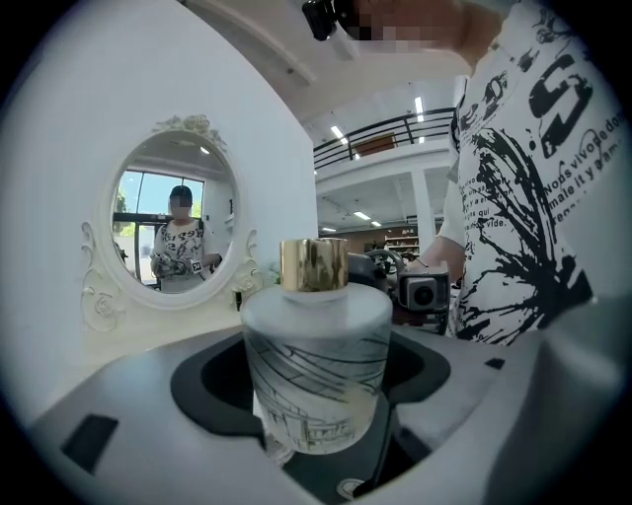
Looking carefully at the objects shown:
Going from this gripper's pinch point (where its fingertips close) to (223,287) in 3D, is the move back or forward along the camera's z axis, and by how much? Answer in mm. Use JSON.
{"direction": "forward", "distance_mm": 398}

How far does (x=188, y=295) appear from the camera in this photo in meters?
0.391

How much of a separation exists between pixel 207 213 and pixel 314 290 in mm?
678

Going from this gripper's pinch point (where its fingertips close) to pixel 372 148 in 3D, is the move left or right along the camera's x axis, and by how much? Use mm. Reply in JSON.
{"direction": "right", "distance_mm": 1200}

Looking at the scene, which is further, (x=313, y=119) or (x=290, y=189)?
(x=313, y=119)

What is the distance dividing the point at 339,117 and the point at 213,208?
12.658 feet

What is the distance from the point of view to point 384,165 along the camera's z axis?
96.75 inches

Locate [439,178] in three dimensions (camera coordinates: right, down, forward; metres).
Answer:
(2.456, -1.492, 2.275)

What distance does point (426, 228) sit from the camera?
2.145 metres

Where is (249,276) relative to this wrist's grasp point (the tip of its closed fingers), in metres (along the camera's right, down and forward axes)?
(-0.292, 0.048, 0.488)

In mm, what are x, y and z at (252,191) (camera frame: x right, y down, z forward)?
(-299, -286, 638)

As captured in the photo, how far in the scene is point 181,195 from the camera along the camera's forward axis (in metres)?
0.458

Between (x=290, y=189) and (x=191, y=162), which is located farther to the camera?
(x=290, y=189)

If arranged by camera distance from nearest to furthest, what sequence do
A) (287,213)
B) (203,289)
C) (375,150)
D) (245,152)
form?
(203,289), (245,152), (287,213), (375,150)

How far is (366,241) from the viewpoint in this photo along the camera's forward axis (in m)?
4.973

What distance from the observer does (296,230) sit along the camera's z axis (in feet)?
3.066

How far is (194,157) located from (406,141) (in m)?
3.547

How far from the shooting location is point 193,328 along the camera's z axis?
1.168ft

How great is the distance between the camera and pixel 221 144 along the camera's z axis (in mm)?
474

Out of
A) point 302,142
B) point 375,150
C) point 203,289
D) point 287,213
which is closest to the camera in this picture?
point 203,289

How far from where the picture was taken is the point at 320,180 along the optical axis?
3291mm

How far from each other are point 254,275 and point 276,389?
0.613 metres

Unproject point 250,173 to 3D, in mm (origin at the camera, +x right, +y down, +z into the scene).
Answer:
(-314, -381, 628)

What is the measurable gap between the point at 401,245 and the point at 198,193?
520.1 cm

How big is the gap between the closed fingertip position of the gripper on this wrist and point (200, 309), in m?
0.543

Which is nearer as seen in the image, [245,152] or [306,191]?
[245,152]

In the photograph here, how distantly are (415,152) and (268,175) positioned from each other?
2772mm
